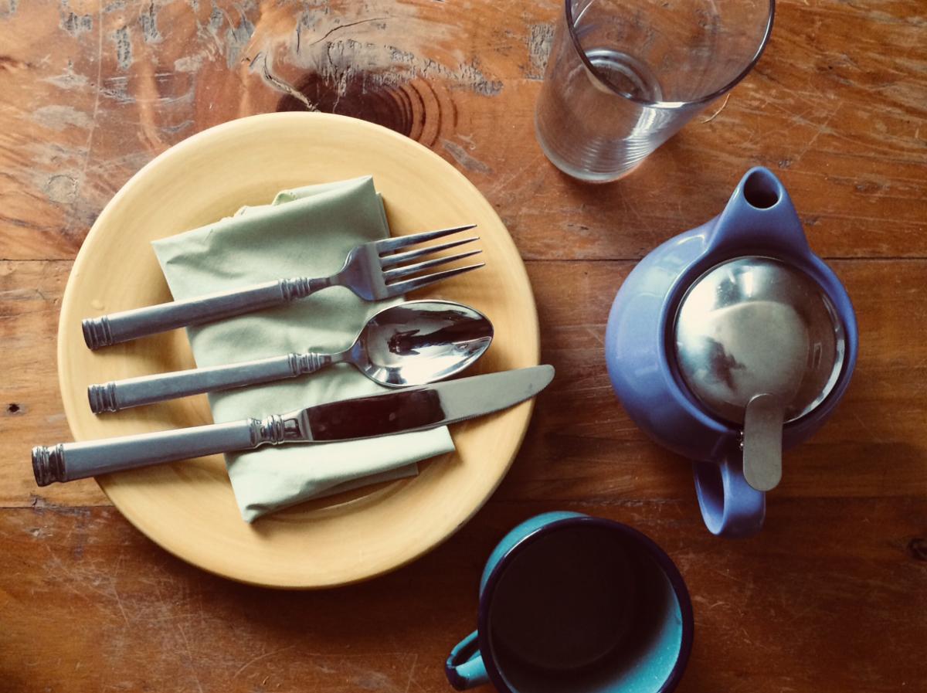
How far from the camera would you say the fork is (mm)? A rough figure will do. Number only.
567
What's the depth of the spoon in this frame (mm)? A rough figure will do. Number only.
567
Distance of the stainless steel utensil seen at <296, 424> from the lens (mm)? A rough figure will do. Number only.
555
Report the point-to-point distance between the blue teapot seen at <733, 348> and the fork seen at <356, 277>. (Unit: mm) A rough figure will do. Number only.
176
Are the camera and the blue teapot separated by more than 900 millimeters?
no
